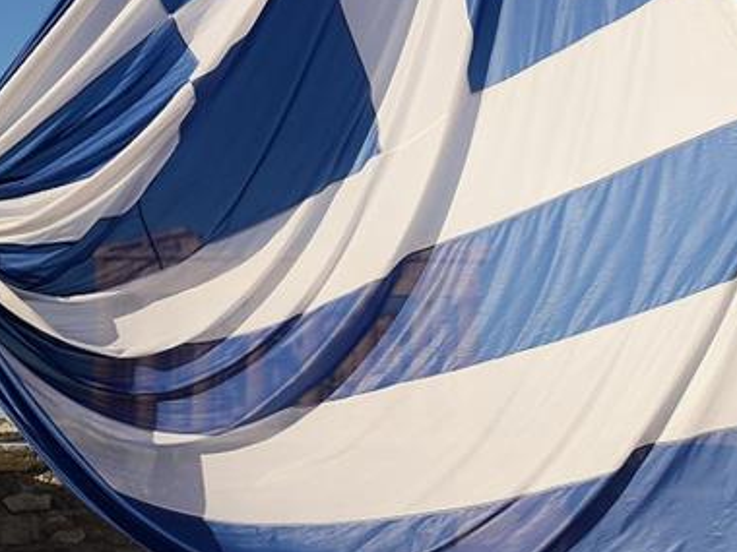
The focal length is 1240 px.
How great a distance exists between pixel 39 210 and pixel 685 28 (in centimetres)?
185

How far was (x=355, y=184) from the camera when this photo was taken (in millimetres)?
3506

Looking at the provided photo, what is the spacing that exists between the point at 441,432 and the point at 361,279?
0.48 metres

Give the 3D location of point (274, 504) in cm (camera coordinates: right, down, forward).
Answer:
(-26, 64, 343)

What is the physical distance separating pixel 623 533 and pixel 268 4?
174 cm

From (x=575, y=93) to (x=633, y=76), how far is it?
0.16 metres

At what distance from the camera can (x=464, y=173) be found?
3517 millimetres

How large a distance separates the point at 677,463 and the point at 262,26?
1.65 metres

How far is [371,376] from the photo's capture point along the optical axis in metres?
3.46

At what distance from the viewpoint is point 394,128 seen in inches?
139

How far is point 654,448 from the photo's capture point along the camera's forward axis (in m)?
3.34

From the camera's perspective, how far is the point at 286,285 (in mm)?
3494

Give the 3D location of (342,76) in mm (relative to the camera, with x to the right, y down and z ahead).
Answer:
(-77, -574, 3547)

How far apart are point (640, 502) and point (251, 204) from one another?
1.34 meters

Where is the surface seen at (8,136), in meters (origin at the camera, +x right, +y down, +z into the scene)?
(-0.99, -0.39, 3.36)

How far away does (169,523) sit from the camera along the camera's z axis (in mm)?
3376

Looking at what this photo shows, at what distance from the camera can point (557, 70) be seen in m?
3.50

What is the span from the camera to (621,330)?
11.1ft
